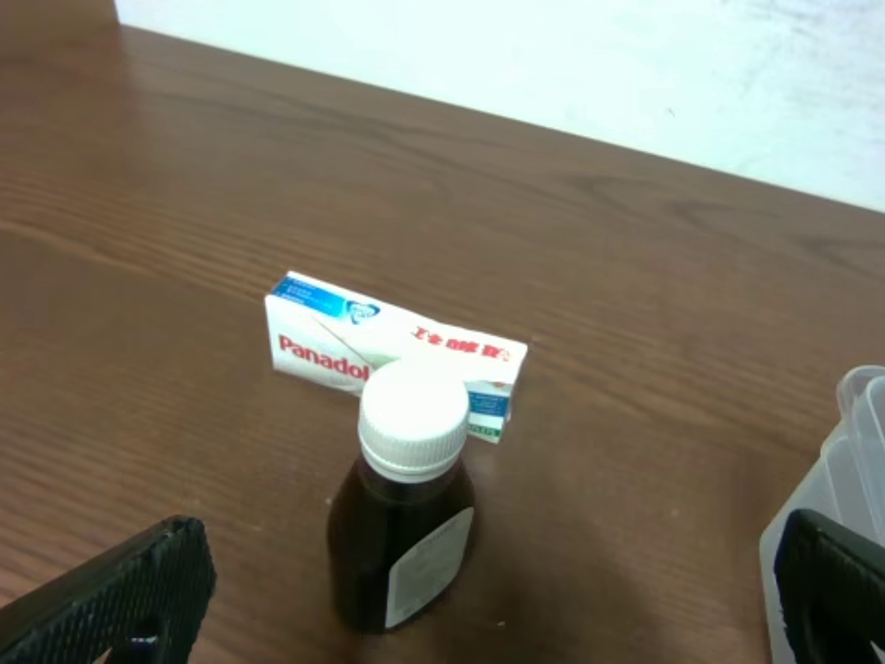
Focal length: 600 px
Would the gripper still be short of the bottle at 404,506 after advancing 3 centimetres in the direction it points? Yep.
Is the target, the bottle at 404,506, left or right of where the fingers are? Looks like left.
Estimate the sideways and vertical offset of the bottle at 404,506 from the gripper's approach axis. It's 2.1 centimetres left and 4.7 centimetres down in the gripper's frame.
